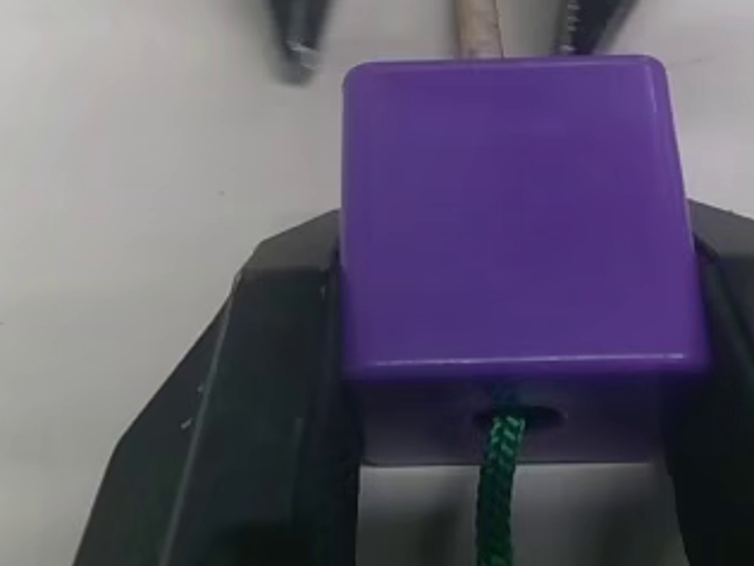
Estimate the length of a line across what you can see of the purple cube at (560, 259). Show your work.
True span: about 2.8 cm
Opposite edges: (342, 262), (695, 258)
Span in the image = sqrt((695 - 342)^2 + (262 - 258)^2) = 353 px
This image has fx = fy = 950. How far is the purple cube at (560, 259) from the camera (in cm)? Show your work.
Distance from the camera = focal length * true span / span in the image = 950 * 2.8 / 353 = 7.5 cm
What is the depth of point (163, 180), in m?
0.109
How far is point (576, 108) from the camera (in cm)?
8.0
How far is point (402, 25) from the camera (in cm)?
11.9
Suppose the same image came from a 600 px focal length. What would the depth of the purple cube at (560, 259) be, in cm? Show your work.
Distance from the camera = focal length * true span / span in the image = 600 * 2.8 / 353 = 4.8 cm
